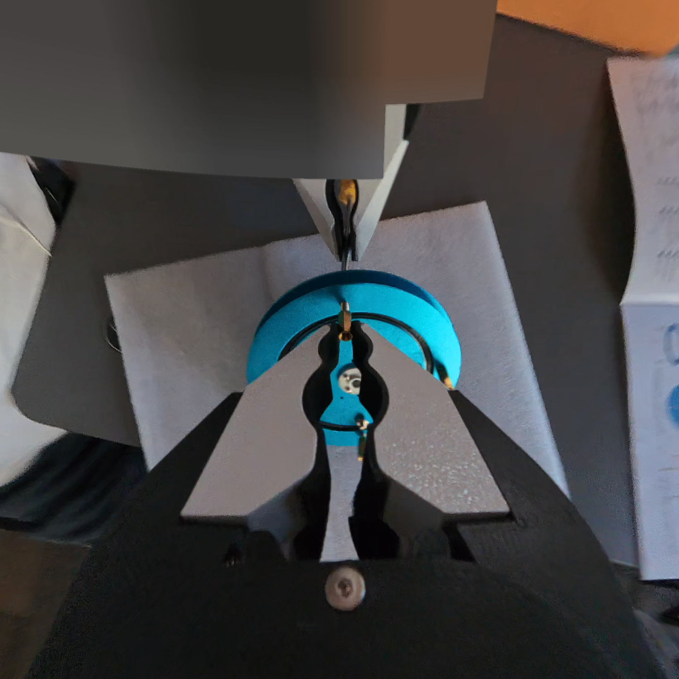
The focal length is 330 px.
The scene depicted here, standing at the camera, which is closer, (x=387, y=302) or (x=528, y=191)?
(x=387, y=302)

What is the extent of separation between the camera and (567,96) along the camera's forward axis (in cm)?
27.3

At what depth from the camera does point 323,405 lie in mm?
106

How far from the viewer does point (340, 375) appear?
0.18m

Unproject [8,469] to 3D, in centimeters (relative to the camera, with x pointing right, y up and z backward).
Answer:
(-29.6, -11.7, -30.5)

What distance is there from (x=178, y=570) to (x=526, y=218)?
11.78 inches

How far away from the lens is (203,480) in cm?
7.0

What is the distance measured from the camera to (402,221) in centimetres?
25.4

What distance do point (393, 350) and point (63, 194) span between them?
267mm

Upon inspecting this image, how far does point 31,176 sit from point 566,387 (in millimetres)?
395

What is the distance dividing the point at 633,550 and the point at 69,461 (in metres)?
0.50

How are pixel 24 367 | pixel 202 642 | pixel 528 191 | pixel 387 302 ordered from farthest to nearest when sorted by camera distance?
1. pixel 528 191
2. pixel 24 367
3. pixel 387 302
4. pixel 202 642

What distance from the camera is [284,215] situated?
0.25 m

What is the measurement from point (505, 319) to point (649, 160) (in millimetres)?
168

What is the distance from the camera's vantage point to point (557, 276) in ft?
0.84

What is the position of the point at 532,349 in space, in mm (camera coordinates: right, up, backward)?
(148, -8, -249)

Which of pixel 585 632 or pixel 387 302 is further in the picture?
pixel 387 302

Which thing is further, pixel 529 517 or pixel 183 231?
pixel 183 231

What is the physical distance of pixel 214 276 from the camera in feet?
0.79

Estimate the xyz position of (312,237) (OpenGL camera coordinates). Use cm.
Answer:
(-1.9, 7.4, -24.8)

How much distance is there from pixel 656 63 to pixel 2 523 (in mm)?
788

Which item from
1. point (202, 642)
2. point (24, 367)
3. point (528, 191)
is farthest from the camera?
point (528, 191)

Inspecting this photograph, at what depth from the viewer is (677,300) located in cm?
25.7
